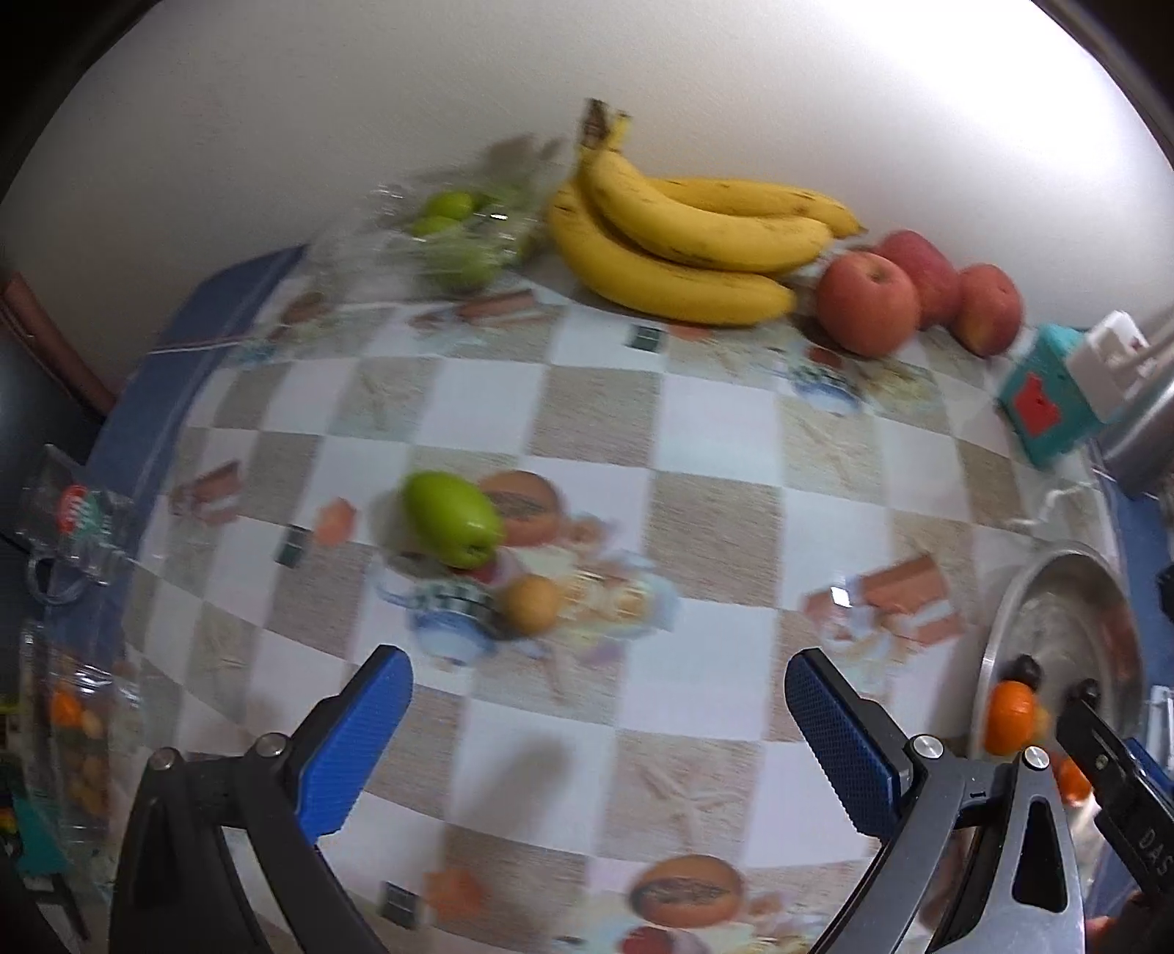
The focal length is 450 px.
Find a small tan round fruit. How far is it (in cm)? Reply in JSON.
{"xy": [532, 601], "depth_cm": 18.1}
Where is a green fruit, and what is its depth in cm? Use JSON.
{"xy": [454, 521], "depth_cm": 18.5}
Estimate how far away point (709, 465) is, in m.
0.22
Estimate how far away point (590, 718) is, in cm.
18.0
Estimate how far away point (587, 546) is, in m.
0.21
